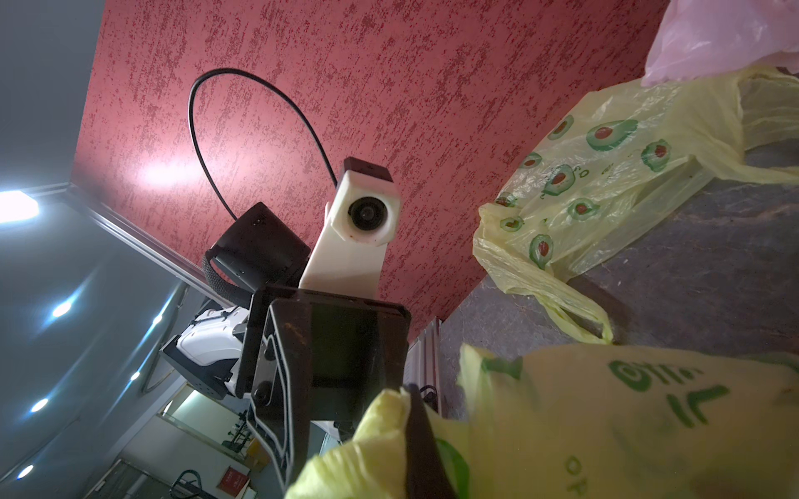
<question>How far would my fingertips travel in a straight line to get to the plastic bag at x=639, y=146? Use mm. Don't use digits.</question>
<answer>Four hundred forty-five millimetres</answer>
